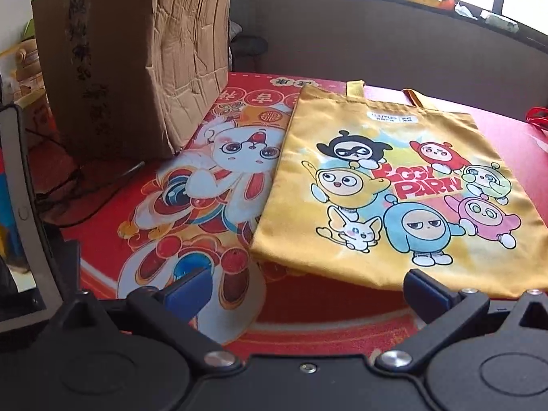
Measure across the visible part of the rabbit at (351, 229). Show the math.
Actual span ≈ 5.2 cm
Edges: (328, 224), (379, 237)
Span in pixels = sqrt((379 - 328)^2 + (237 - 224)^2) = 53 px
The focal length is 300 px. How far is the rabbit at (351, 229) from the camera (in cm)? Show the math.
Depth = focal length * actual span / span in pixels = 300 * 5.2 / 53 = 29.4 cm
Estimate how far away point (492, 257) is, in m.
0.269
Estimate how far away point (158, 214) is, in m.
0.289
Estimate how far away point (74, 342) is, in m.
0.052
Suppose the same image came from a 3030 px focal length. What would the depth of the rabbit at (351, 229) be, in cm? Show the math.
Depth = focal length * actual span / span in pixels = 3030 * 5.2 / 53 = 297.3 cm
